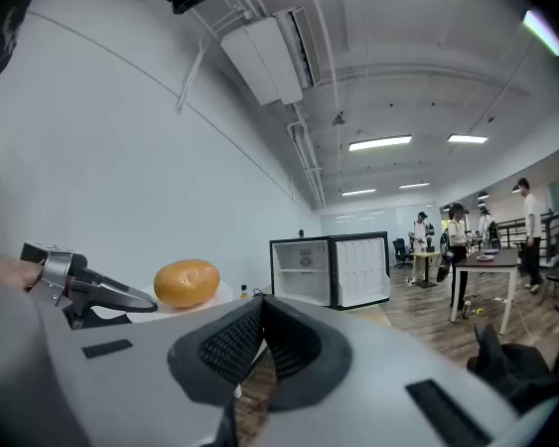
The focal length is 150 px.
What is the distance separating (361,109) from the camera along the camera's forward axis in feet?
7.147

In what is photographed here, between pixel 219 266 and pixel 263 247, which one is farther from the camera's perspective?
pixel 263 247

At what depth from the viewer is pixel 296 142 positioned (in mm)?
2072

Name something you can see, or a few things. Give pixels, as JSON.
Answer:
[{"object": "roll", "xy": [186, 282]}]

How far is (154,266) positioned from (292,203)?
2520mm

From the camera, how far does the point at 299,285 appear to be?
1.103 meters

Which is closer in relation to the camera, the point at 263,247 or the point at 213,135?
the point at 213,135

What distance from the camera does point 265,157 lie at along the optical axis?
1860 millimetres

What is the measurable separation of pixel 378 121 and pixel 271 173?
101.57 inches

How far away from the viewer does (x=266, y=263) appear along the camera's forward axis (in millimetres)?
1576

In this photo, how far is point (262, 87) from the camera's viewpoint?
1202 mm

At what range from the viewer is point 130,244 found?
1.383 ft

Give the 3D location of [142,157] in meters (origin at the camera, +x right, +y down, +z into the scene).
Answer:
(-0.594, -0.290, 0.472)

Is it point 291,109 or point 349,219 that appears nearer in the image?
point 291,109

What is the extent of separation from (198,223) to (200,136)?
0.580 metres

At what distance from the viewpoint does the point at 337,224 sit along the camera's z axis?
16.081 feet

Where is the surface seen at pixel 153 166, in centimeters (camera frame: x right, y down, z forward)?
(-57.4, -26.3, 52.8)

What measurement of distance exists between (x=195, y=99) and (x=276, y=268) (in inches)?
51.36
